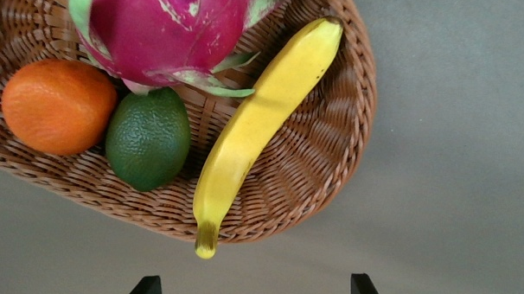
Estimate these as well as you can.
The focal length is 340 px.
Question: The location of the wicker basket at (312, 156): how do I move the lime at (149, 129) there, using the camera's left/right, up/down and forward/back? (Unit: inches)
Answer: right: 4.9 inches, down: 0.8 inches, forward: 1.9 inches

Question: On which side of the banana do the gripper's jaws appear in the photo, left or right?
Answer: left

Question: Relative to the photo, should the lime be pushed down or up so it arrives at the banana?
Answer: up

